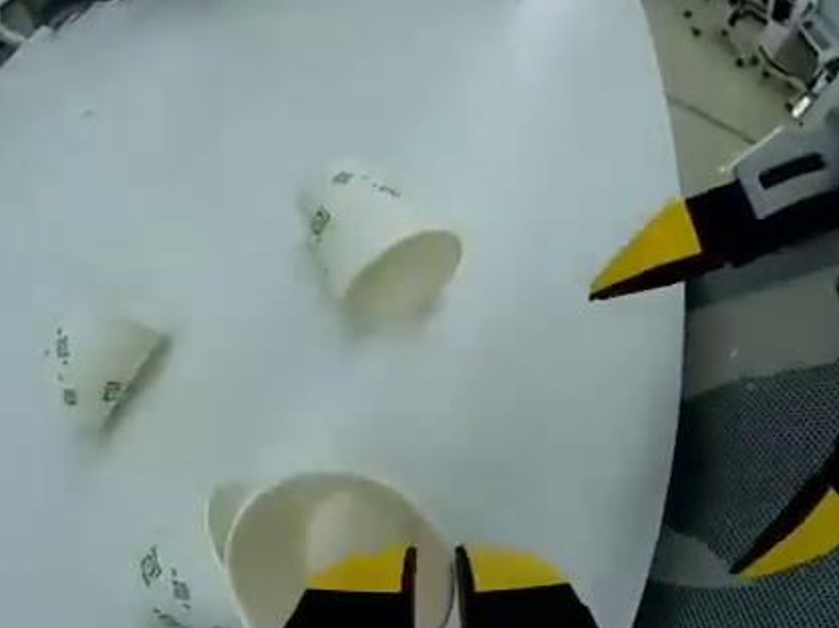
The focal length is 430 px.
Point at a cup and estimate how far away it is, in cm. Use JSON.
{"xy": [385, 256], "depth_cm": 19.4}
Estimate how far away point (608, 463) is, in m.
0.235
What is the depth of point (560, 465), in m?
0.234
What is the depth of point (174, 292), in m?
0.247
